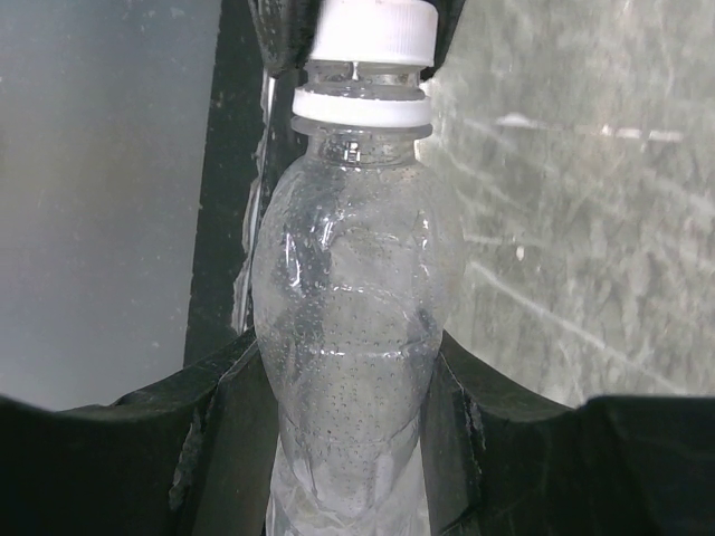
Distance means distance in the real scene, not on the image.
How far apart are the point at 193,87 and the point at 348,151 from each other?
0.321 meters

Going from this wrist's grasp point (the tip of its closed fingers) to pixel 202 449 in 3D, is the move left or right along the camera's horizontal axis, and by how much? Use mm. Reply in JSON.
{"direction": "left", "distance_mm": 22}

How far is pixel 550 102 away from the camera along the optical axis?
0.929ft

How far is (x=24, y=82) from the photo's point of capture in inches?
16.07

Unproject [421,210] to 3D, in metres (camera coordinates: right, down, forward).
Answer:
(0.012, -0.012, 0.097)

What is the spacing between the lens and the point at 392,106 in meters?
0.085

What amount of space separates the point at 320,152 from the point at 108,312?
1.248ft

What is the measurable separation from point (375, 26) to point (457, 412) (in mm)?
71

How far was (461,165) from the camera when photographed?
30.2cm

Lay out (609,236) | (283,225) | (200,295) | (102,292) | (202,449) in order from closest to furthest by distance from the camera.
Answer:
(202,449)
(283,225)
(609,236)
(200,295)
(102,292)

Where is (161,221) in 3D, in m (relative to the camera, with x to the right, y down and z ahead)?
(-0.174, -0.038, 0.371)

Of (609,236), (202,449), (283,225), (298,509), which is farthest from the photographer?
(609,236)

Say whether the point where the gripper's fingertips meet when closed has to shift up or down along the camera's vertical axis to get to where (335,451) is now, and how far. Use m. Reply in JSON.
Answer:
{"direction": "down", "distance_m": 0.026}

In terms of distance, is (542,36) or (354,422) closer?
(354,422)

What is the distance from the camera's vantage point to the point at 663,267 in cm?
27.1

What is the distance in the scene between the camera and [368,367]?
95 millimetres

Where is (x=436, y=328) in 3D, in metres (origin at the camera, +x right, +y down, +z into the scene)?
(0.016, 0.015, 0.101)

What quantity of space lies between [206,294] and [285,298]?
0.291 m

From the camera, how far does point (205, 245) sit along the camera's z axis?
0.359 metres

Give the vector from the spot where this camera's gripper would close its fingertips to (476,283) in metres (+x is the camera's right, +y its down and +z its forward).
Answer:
(0.082, -0.007, 0.155)

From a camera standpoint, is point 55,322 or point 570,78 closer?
point 570,78

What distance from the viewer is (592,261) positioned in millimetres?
282

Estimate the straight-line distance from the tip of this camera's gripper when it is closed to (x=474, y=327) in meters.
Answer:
0.178

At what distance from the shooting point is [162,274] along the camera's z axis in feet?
1.227

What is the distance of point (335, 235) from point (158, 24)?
1.218 ft

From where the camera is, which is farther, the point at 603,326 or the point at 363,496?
the point at 603,326

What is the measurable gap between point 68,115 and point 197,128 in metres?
0.141
